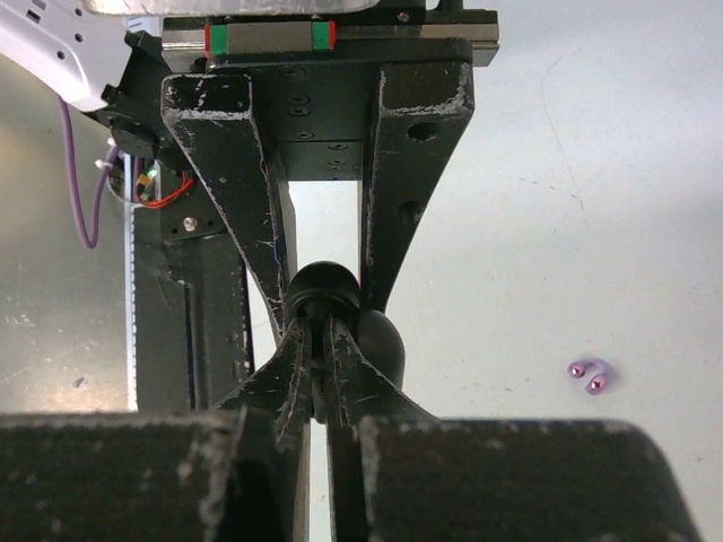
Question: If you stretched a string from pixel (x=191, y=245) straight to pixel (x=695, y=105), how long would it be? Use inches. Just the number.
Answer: 18.6

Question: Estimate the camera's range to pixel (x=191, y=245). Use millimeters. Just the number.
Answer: 481

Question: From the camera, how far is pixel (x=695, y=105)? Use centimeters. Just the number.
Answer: 43.6

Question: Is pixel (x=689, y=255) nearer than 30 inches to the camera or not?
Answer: yep

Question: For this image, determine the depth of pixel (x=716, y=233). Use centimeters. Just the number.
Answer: 41.2

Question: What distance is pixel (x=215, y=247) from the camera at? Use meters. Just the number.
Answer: 0.478

